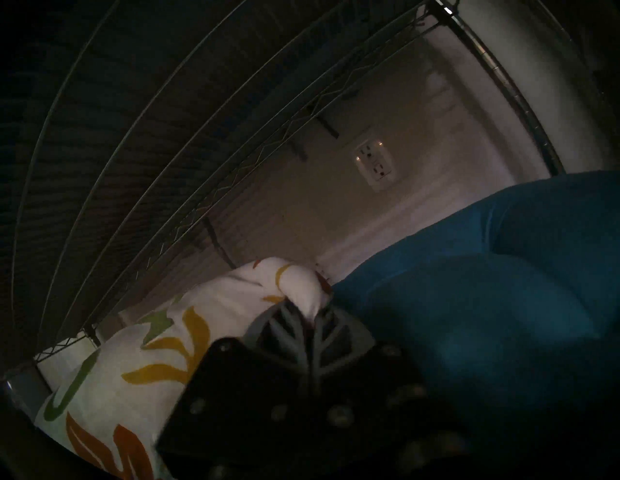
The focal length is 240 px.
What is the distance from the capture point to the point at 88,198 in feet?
0.699

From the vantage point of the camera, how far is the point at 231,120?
274mm

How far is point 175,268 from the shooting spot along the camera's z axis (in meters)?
0.660

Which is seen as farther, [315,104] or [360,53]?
[315,104]

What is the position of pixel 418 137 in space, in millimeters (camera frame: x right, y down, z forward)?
(196, -171, 396)

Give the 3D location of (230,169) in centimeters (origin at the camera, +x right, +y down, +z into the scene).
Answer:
(-13.0, -11.0, 39.2)

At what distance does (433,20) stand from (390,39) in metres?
0.099

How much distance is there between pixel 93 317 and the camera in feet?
1.895

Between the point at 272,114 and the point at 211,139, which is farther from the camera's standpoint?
the point at 272,114

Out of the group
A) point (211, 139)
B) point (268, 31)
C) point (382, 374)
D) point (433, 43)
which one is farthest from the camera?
point (433, 43)

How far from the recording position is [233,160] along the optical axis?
14.46 inches

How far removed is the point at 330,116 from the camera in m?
0.421

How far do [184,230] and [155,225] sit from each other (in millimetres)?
101

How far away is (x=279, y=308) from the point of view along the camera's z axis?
0.106 m

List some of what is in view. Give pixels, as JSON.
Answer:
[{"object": "teal cushion", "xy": [470, 301]}, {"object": "white fabric", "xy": [151, 351]}]

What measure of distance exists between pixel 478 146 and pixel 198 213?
53.4 cm

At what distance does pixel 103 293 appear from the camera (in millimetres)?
489

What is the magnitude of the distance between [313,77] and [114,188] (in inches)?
10.93
